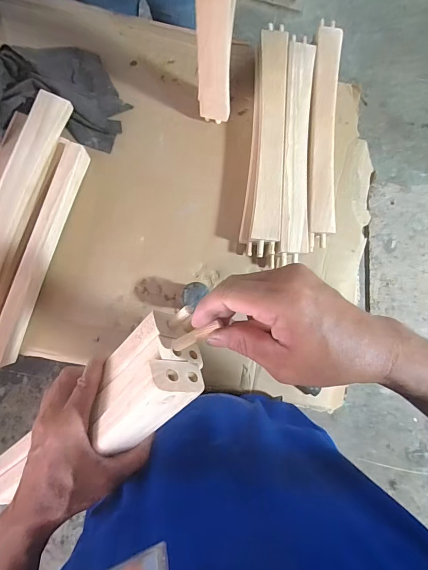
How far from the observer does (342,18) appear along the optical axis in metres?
1.519

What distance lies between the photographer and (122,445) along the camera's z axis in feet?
1.046

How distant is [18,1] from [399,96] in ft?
4.972

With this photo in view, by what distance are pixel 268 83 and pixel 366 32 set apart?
1355 mm

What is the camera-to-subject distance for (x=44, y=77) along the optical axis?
57.4cm

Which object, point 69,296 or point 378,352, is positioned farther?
point 69,296

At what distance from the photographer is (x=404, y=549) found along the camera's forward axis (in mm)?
198

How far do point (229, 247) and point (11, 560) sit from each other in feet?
1.593

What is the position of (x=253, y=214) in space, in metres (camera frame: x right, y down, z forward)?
(0.066, -0.118, 0.575)

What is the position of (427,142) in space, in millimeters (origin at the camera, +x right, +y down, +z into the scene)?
(947, -632, 1522)

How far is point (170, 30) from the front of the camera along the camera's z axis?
637mm

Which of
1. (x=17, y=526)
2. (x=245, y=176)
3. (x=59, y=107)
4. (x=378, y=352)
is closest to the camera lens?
(x=378, y=352)

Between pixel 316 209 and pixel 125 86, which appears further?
pixel 125 86

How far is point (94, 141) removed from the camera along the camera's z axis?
1.966 feet

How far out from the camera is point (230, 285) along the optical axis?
25.1 cm

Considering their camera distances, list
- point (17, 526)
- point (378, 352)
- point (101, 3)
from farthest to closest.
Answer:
point (101, 3), point (17, 526), point (378, 352)

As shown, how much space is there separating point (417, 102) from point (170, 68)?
1380 mm

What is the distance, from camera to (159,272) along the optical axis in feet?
1.994

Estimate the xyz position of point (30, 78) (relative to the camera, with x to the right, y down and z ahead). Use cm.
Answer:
(-30.1, -33.9, 56.3)

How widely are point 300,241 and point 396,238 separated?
1.133ft

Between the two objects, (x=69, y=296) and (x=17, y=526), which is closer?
(x=17, y=526)

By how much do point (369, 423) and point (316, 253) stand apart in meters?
1.193

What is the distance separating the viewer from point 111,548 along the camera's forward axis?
0.808 ft
